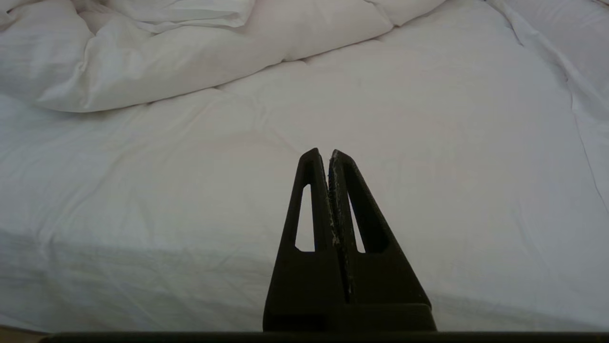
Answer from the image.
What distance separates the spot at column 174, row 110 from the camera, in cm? 47.7 cm
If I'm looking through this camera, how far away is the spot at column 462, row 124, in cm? 45.0 cm
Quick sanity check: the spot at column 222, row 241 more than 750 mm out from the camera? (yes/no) no
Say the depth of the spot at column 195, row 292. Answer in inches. 13.7 in
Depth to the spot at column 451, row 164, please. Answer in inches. 15.3 in
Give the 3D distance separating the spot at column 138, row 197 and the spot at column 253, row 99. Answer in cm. 23.6 cm
